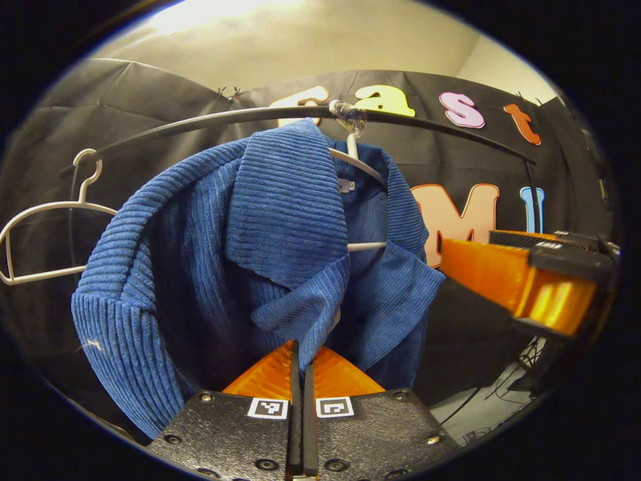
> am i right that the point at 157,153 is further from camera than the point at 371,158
Yes.
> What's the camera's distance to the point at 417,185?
About 60 centimetres.
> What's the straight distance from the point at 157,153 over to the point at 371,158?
About 70 centimetres.
